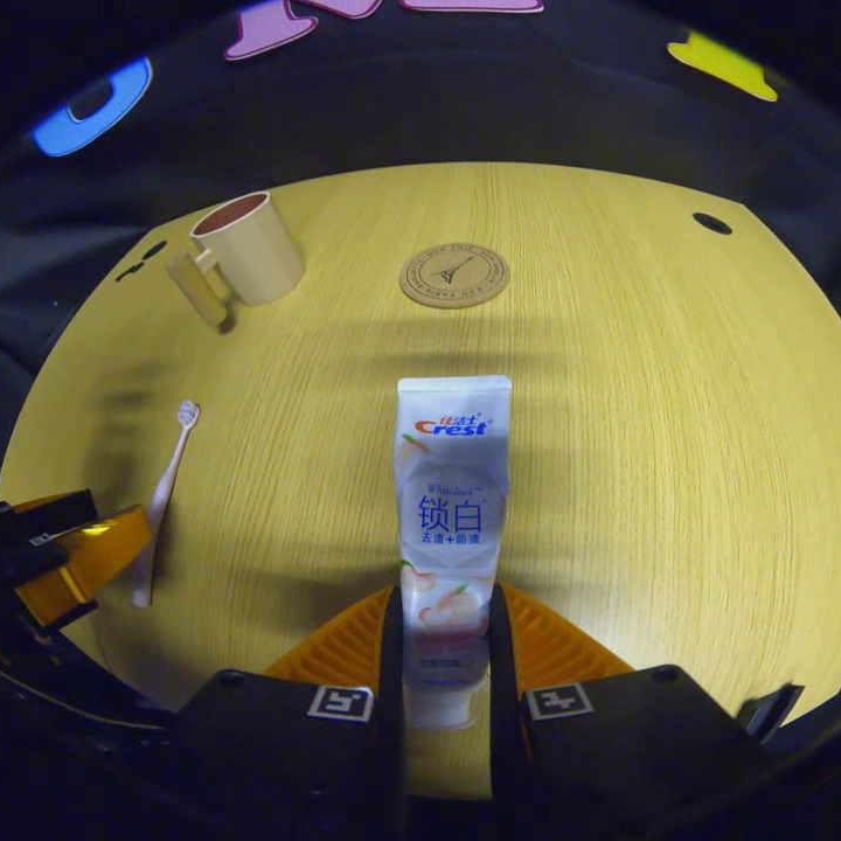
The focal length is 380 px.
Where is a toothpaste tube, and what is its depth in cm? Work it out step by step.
Location: (452, 491)
Endpoints: (401, 550), (499, 553)
Apparent size = √((499 − 401)² + (553 − 550)²) = 98 px
Physical size ≈ 3.2 cm
Distance from the camera = focal length × physical size ÷ apparent size = 380 × 3.2 ÷ 98 = 12.4 cm
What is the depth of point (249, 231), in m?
0.235
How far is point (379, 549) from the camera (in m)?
0.194
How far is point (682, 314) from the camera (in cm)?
24.8
